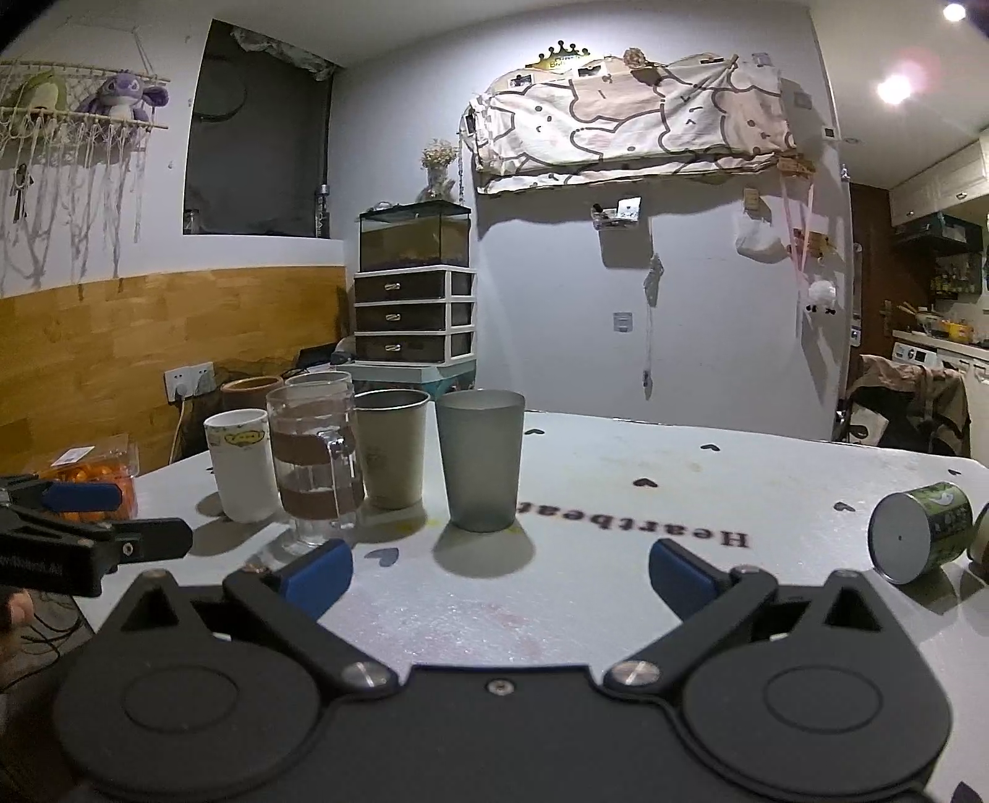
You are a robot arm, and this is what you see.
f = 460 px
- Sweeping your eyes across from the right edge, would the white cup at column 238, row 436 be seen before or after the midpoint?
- After
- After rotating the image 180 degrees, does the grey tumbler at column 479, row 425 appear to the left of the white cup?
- Yes
